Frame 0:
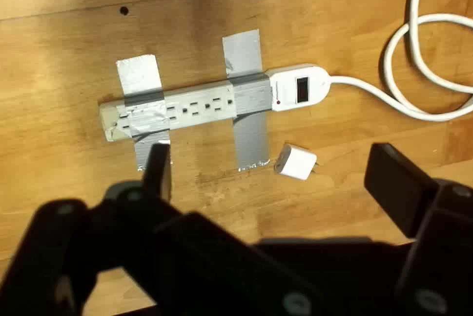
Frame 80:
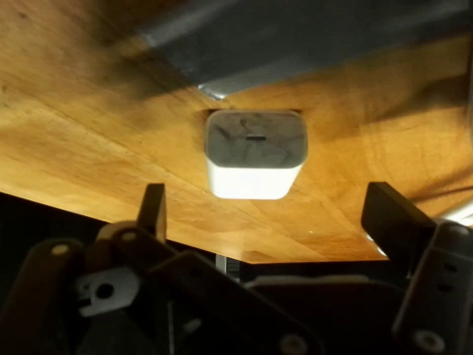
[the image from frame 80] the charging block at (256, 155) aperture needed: 1.6 inches
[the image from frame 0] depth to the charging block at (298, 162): 19.6 inches
